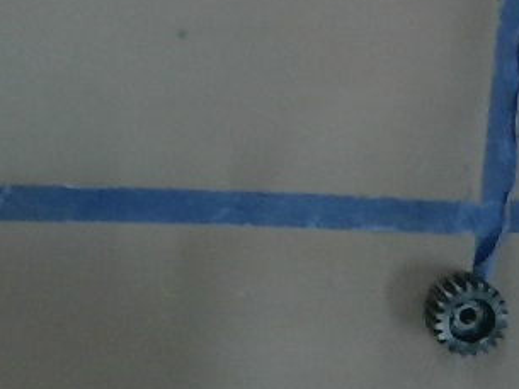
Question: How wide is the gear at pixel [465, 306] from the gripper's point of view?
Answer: 2.2 cm

